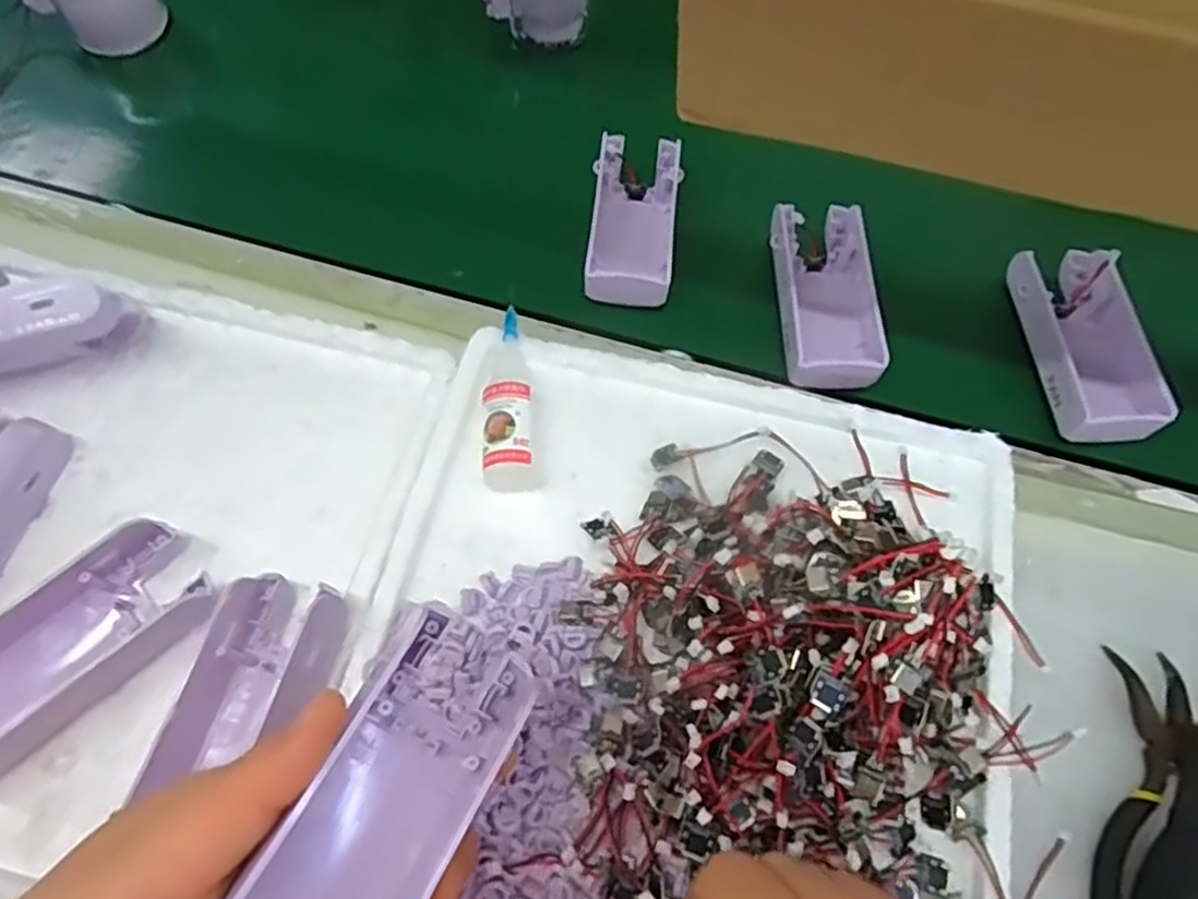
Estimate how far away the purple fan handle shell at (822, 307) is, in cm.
40.4
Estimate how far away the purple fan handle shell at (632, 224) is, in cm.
42.1
